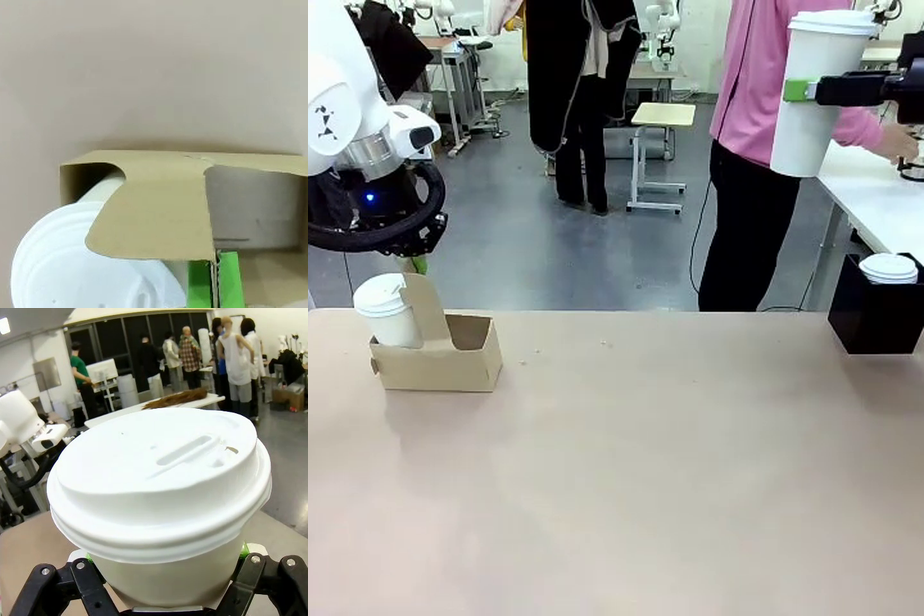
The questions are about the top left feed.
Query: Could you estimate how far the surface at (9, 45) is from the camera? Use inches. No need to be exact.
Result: Roughly 13 in from the viewpoint.
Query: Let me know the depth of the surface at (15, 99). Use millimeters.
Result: About 345 mm from the camera.
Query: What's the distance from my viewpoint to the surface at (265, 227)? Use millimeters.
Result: Around 338 mm.
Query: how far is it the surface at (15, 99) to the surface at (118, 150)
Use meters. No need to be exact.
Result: It comes to 0.11 m.
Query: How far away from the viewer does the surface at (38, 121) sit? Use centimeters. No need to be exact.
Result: 34 cm.
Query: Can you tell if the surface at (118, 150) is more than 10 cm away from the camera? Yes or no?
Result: yes
